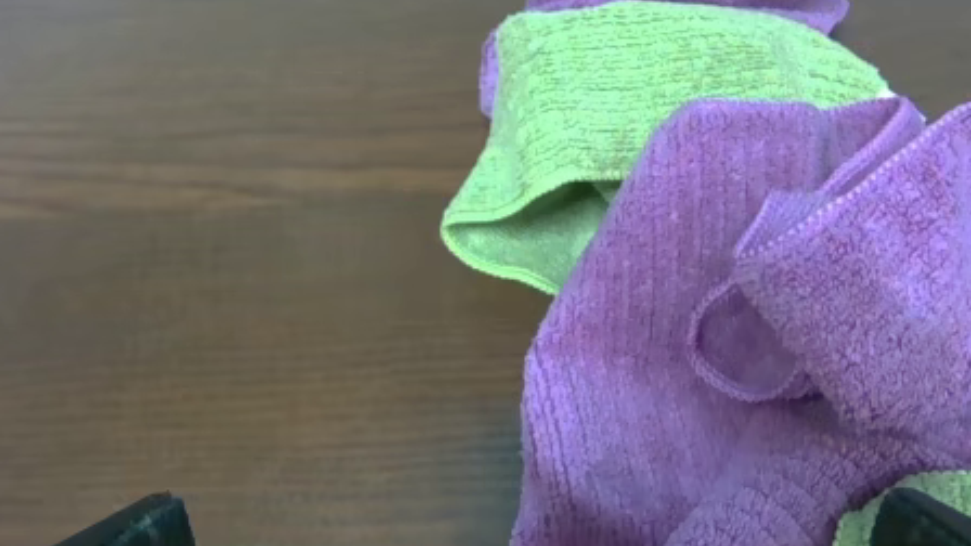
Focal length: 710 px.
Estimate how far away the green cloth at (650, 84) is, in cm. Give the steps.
Actual size ~ 14.9 cm
Endpoints: (448, 205), (767, 15)
Size in the image = sqrt((767 - 448)**2 + (205 - 15)**2) = 371 px
Depth = focal length * actual size / size in the image = 710 * 14.9 / 371 = 28.5 cm
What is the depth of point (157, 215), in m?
0.307
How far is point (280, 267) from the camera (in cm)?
28.7
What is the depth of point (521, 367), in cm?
25.5
